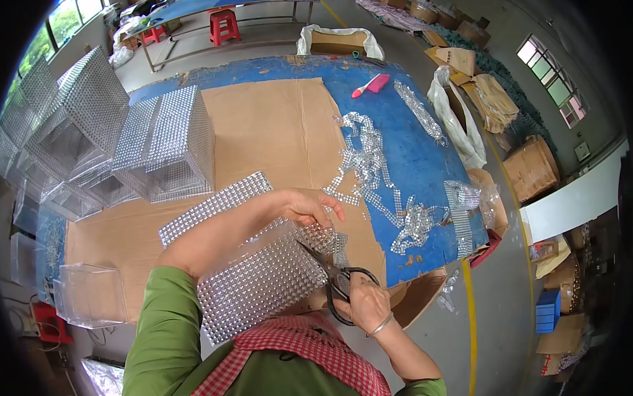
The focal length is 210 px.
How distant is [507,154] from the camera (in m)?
2.04

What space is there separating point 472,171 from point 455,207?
1.151ft

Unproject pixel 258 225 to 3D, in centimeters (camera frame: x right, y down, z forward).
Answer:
(-9.1, 4.4, 32.4)

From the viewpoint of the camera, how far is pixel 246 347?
0.20 m

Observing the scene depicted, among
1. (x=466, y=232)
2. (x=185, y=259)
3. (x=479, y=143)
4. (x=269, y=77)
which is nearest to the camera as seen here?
(x=185, y=259)

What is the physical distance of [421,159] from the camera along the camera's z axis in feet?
2.68

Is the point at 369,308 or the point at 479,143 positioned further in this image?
the point at 479,143

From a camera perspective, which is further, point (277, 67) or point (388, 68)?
point (388, 68)

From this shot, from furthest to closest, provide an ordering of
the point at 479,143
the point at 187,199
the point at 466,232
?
1. the point at 479,143
2. the point at 466,232
3. the point at 187,199

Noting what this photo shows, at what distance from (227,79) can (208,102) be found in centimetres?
18.2

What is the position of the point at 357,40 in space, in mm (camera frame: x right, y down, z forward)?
(320, -1200, 1260)

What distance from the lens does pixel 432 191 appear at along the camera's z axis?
773mm

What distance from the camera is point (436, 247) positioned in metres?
0.69

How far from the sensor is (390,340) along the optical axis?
26.0 cm

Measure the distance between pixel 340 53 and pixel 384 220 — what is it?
1.21 meters

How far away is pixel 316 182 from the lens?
2.338 feet

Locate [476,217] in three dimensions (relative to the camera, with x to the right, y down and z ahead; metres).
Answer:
(0.745, 0.082, 0.774)

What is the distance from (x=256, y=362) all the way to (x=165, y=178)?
26.51 inches

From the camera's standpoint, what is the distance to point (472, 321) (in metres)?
1.15

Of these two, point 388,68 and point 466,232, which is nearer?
point 466,232

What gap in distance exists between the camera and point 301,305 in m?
0.55

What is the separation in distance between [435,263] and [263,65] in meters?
1.17

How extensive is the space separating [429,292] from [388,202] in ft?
2.59
